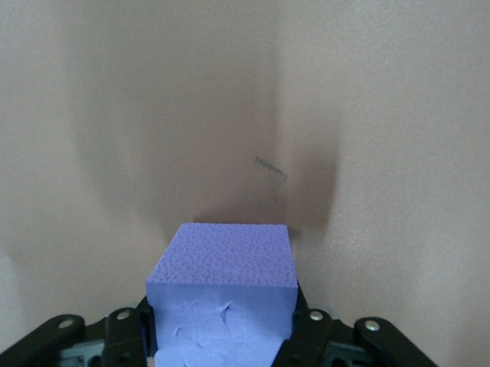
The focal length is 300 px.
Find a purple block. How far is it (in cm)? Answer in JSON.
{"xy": [222, 286], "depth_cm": 11.2}
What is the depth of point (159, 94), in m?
0.16
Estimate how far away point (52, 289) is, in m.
0.21
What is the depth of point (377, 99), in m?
0.15
